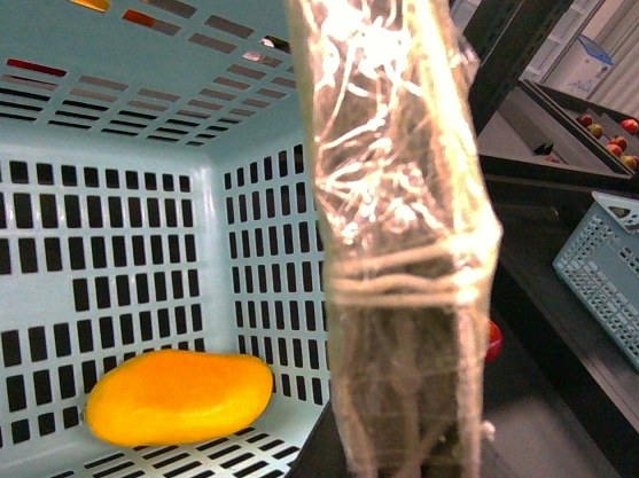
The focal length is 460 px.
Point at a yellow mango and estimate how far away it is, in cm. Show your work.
Pixel: (168, 396)
Opposite edges: (89, 401), (271, 392)
Apparent size = √((271 - 89)² + (401 - 392)²) = 182 px
Physical size ≈ 11.4 cm
Distance = focal length × physical size / apparent size = 460 × 11.4 / 182 = 28.8 cm
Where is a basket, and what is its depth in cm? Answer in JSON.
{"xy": [145, 217], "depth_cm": 32.4}
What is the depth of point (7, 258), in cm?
27.0
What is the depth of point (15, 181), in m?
0.272
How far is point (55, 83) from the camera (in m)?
0.229
